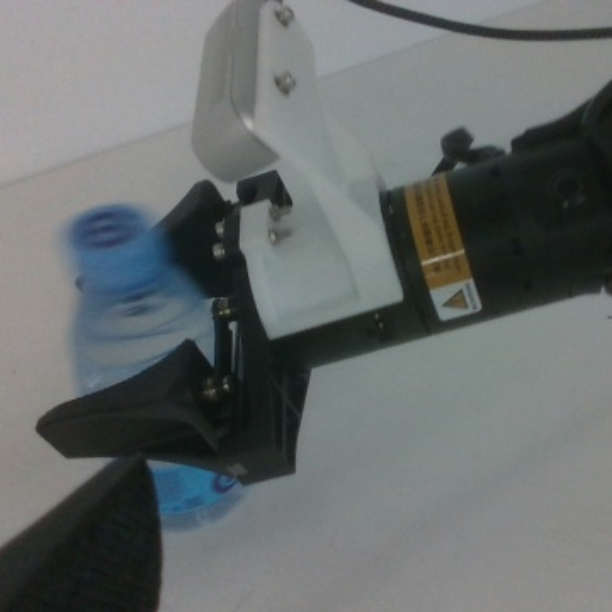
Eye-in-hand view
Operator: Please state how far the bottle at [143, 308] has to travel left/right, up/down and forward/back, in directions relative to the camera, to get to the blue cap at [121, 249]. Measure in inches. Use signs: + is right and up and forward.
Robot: (-0.2, +0.8, -0.4)
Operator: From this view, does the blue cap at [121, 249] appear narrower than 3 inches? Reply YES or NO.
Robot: YES
